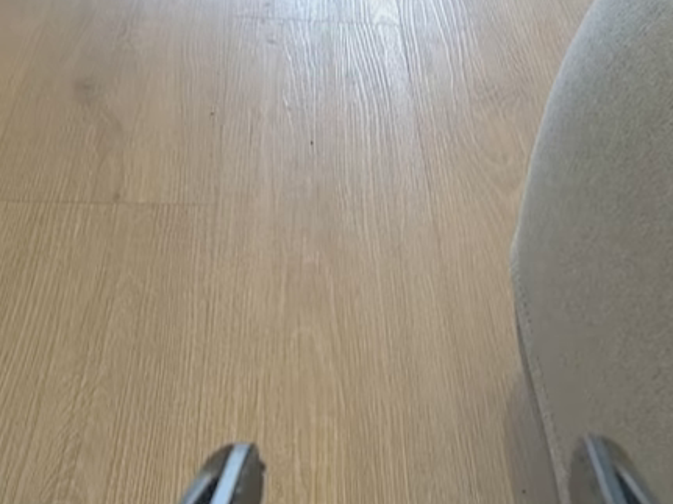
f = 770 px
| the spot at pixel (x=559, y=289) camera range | 34 cm. |
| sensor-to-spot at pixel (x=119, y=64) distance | 79 cm. |
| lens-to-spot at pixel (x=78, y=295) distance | 58 cm. |
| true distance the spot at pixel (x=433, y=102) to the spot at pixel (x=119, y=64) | 30 cm. |
